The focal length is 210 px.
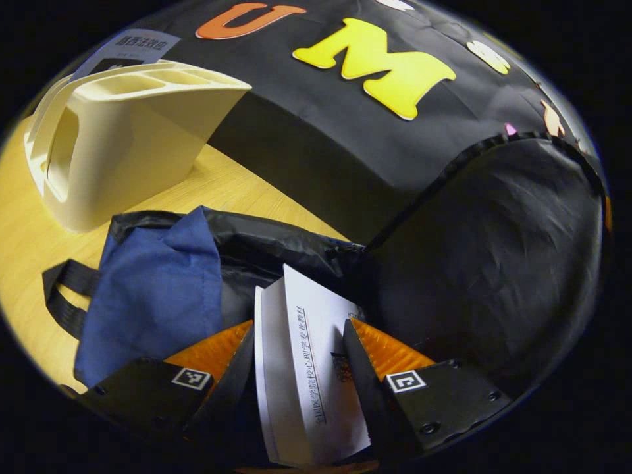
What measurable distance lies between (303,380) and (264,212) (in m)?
0.348

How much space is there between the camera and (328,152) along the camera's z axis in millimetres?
422

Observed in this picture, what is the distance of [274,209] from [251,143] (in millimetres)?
190

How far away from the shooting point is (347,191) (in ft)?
1.512

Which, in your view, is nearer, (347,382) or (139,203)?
(347,382)

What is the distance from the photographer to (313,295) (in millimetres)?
149

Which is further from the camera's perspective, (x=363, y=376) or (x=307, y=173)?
(x=307, y=173)

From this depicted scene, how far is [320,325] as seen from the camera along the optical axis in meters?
0.130

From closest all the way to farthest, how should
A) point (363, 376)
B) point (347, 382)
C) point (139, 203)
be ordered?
point (363, 376)
point (347, 382)
point (139, 203)

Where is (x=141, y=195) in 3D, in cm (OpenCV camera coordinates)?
(-20.7, -5.8, 18.0)

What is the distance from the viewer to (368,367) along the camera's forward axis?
0.269 feet

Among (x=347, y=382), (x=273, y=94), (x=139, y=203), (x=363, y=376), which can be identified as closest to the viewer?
(x=363, y=376)

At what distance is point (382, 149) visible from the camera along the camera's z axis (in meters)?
0.409

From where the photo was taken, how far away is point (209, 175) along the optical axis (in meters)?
0.336

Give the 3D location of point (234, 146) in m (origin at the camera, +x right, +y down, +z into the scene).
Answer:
(-0.188, -0.242, 0.420)

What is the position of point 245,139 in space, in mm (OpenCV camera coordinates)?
(-160, -255, 412)

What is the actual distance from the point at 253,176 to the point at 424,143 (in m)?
0.406

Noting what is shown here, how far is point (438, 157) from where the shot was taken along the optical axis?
1.264 feet

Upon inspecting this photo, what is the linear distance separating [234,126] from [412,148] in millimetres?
409

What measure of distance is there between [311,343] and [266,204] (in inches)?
13.81

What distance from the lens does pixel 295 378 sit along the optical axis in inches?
3.33

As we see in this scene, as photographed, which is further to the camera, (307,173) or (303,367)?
(307,173)

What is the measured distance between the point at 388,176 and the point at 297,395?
45.0cm
